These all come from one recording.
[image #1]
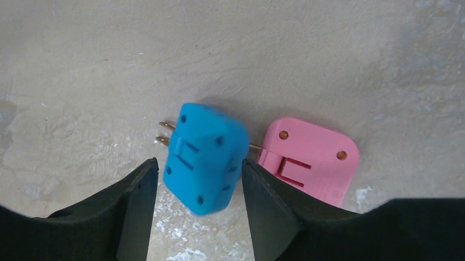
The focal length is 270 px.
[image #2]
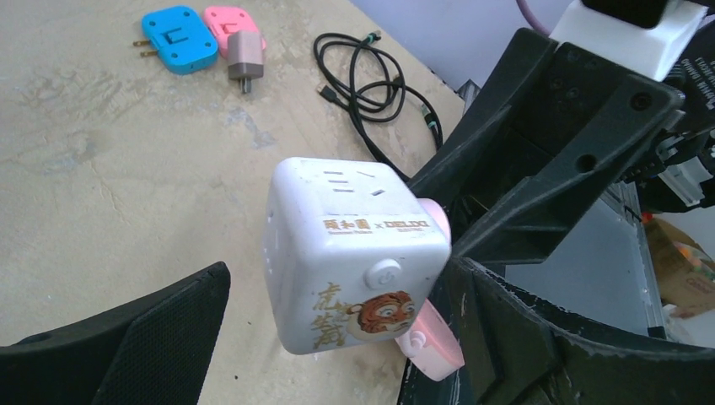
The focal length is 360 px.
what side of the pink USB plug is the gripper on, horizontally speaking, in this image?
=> Right.
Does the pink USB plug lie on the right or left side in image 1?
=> Right.
